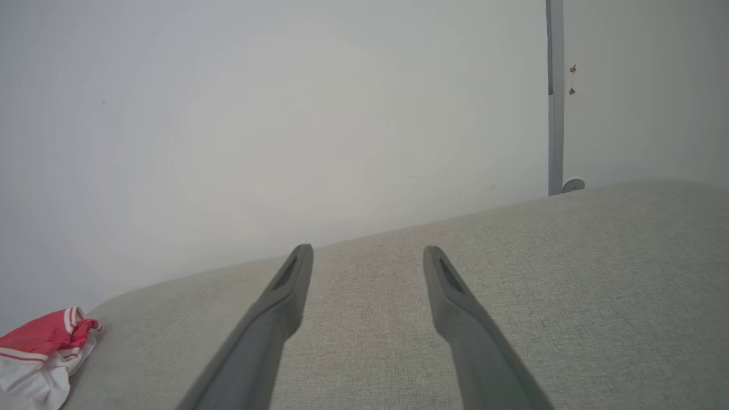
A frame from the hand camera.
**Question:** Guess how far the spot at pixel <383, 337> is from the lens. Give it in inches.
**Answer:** I'd say 10.4 inches.

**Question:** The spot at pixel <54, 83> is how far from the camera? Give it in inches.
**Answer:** The spot at pixel <54, 83> sits about 19.8 inches away.

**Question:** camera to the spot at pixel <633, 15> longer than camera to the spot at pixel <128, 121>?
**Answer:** no

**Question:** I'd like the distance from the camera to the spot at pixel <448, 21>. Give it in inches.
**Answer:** 18.1 inches.

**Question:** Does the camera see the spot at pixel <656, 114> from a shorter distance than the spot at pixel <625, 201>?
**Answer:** no

